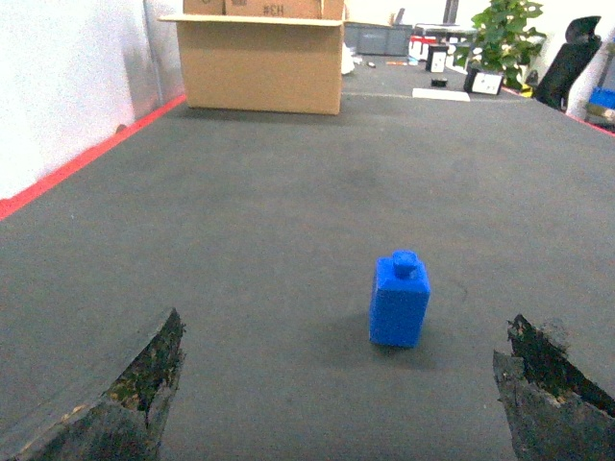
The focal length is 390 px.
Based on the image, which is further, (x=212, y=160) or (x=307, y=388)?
(x=212, y=160)

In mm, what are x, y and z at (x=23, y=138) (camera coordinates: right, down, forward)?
(-497, -173, 659)

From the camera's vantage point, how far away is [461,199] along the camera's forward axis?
2.218 ft

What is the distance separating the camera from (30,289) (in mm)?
432

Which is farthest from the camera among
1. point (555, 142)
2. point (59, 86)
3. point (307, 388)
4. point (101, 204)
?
point (555, 142)

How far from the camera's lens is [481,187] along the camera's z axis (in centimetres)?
72.9

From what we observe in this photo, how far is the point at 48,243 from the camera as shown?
1.684 ft

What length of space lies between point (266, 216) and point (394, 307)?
0.30m

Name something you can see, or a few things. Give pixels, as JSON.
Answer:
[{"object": "box", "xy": [262, 54]}]

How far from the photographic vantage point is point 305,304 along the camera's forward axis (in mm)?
423

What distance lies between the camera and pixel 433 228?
0.58 meters

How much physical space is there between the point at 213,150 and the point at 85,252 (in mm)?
421

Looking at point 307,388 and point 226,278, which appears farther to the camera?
point 226,278

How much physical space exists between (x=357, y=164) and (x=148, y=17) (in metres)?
0.80

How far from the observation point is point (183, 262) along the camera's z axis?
1.589 feet

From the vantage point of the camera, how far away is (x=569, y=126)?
46.16 inches

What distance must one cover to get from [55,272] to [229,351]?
257 millimetres

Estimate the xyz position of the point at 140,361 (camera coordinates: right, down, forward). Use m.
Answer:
(-0.036, 0.025, 0.079)
